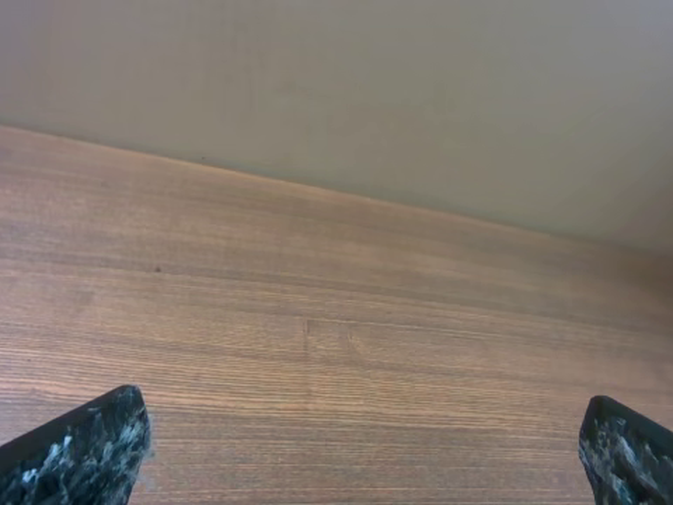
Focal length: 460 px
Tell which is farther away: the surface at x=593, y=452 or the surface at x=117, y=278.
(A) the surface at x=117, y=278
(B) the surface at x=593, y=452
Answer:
A
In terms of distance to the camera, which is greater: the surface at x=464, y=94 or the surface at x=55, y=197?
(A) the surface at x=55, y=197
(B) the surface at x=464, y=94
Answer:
B
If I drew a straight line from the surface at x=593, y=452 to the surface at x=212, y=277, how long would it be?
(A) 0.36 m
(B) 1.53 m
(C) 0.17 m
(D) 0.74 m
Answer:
A
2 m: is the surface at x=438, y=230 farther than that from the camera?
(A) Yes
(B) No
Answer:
B
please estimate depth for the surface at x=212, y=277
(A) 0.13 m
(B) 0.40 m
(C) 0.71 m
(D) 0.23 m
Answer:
B
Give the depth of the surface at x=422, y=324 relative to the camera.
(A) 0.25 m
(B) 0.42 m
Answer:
B
